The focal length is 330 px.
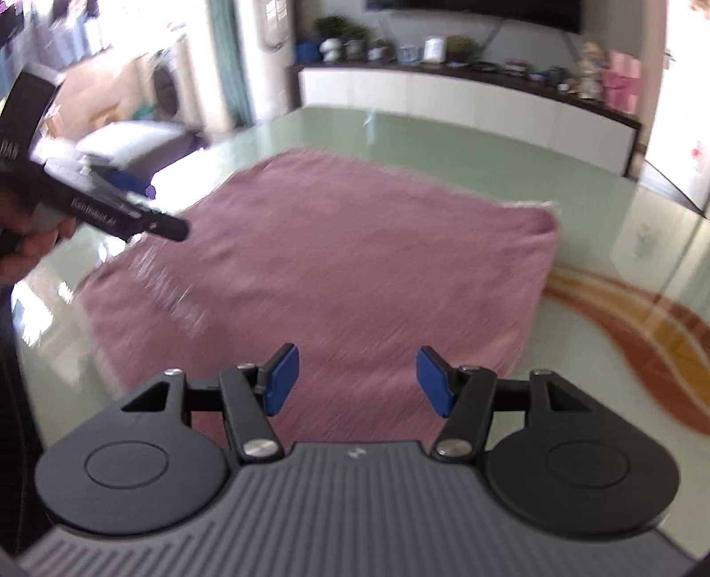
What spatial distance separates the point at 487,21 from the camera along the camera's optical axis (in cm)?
128.8

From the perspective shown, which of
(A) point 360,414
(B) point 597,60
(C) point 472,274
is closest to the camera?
(A) point 360,414

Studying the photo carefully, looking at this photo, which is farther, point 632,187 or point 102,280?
point 632,187

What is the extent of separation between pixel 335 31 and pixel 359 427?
93.55 inches

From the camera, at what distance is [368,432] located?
0.504 ft

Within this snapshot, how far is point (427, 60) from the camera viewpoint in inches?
61.21

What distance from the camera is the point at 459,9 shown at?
1261 millimetres

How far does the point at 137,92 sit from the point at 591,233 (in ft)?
11.64

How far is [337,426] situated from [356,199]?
20.8 cm

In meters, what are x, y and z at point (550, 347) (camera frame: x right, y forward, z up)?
(0.122, 0.185, -0.042)

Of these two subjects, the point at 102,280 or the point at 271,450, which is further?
the point at 102,280

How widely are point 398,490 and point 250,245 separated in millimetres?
243

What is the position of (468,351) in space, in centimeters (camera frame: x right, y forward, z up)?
(6.4, 18.3, -4.0)

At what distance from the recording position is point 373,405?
0.16 m

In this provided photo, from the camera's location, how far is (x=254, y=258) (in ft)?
0.81

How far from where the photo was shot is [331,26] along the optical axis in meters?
1.72

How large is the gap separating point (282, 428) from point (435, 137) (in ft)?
1.40

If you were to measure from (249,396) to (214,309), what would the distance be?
0.508 ft

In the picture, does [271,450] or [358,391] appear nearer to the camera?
[271,450]

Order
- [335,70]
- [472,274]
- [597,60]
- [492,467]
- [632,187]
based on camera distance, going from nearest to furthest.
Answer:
[492,467] < [472,274] < [632,187] < [597,60] < [335,70]

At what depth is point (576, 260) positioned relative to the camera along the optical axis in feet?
0.79

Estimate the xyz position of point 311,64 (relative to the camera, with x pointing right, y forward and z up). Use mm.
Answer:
(-316, 1814, 1428)

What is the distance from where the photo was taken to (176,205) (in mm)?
336
